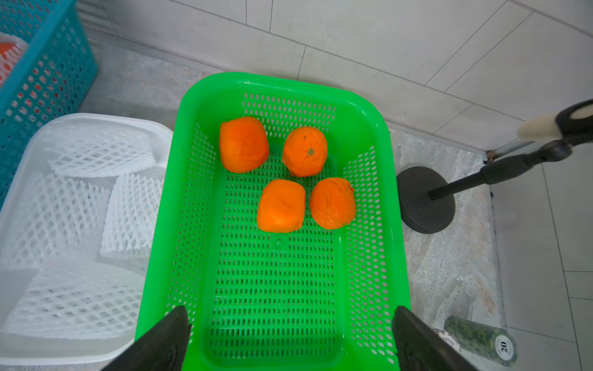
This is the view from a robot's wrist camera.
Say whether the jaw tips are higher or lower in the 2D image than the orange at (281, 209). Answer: lower
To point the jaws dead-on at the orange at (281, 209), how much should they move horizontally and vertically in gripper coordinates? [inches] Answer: left by 0.4 in and down by 1.7 in
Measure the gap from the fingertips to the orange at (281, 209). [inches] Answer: roughly 6.8 in
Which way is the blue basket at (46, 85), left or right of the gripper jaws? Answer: left
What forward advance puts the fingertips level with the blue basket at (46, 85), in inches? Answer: roughly 8.6 in
